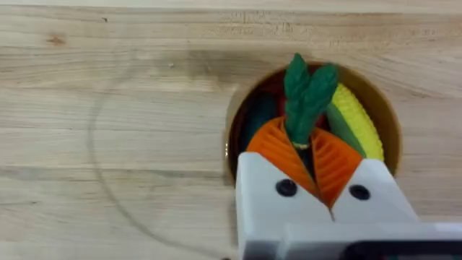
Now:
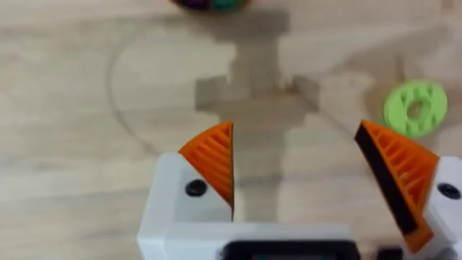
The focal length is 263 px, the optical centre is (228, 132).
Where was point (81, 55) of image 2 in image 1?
[108, 209]
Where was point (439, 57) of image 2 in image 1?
out of view
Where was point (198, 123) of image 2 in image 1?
out of view
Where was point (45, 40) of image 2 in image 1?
[68, 186]
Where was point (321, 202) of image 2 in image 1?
out of view
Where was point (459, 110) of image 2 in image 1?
out of view
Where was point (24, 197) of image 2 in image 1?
out of view
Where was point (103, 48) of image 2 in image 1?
[138, 204]
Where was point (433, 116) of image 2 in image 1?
out of view
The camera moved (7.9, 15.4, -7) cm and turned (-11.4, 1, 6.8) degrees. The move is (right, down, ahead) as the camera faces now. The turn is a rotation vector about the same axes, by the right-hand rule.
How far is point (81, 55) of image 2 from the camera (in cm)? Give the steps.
In image 1: (108, 209)
Lens distortion: small
Corrected for the turn = (108, 209) rotated by (11.4, -1, -6.8) degrees = (114, 168)
Disparity in y = 168 - 55 = 113 px
Pixels from centre = 168 - 132 = 36 px
Depth = (focal length * move down - pixels from centre * move ahead) / disparity = (263 * 15.4 - 36 * (-7)) / 113 = (4050.2 - (-252)) / 113 = 4302.2 / 113 = 38.1 cm
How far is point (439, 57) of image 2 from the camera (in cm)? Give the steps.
In image 1: out of view, so can't triangulate
Depth by eye ~ 39.3 cm
